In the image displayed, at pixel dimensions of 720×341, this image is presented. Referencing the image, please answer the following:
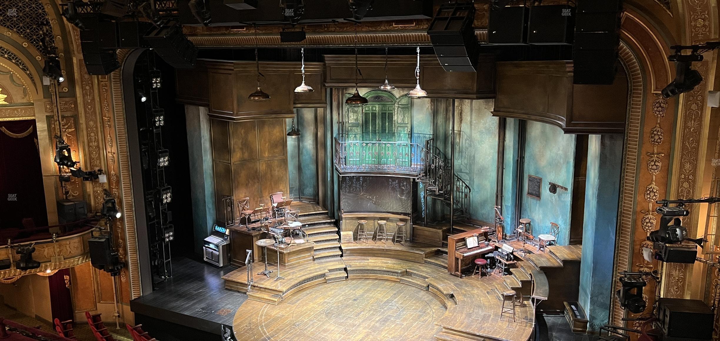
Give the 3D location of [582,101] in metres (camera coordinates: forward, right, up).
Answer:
(9.44, 3.82, 1.18)

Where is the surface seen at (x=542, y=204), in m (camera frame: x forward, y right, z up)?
(12.69, 4.22, -0.78)

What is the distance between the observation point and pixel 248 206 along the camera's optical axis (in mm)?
14148

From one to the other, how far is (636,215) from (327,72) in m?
8.05

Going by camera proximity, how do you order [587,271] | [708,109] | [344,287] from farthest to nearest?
[344,287]
[587,271]
[708,109]

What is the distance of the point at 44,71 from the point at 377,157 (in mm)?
7751

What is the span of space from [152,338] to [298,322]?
2.75 meters

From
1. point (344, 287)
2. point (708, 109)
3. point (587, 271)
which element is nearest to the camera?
point (708, 109)

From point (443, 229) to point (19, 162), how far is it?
9.70 m

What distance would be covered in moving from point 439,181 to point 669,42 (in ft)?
24.5

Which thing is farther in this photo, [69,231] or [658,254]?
[69,231]

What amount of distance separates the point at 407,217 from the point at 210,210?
5120 millimetres

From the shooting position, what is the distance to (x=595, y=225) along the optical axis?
31.6ft

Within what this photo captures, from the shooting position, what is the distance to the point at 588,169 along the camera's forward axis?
1029 cm

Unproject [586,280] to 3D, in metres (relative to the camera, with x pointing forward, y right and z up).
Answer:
(10.14, 4.18, -2.03)

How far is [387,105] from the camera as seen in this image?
47.4 ft

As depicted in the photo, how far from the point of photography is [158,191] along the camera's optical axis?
1212 cm

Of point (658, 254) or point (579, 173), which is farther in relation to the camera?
point (579, 173)

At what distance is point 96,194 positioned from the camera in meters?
11.4

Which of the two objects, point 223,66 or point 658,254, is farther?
point 223,66

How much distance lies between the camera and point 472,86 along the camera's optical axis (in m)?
12.4

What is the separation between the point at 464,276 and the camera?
1245 centimetres

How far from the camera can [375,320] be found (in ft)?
36.2
